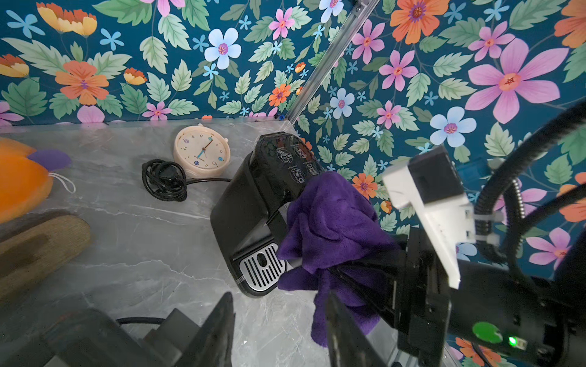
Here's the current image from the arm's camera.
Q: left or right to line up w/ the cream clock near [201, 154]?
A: Left
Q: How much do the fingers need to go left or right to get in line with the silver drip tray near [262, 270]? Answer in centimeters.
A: Left by 4.4 centimeters
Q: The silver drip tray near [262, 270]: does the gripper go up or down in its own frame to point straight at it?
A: Down
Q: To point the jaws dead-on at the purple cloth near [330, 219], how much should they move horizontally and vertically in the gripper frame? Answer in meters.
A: Right by 0.045 meters / down by 0.029 meters
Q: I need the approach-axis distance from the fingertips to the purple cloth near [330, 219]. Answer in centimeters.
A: 10.1 centimeters
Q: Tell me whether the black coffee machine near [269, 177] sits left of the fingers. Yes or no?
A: Yes
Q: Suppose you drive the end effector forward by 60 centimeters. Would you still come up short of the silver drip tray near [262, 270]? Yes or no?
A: No
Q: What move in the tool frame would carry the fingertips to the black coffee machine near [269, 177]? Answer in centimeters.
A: Left by 2.0 centimeters / down by 3.6 centimeters / forward by 20.2 centimeters
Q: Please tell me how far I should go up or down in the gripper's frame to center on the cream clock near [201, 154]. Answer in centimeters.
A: Down by 6.9 centimeters
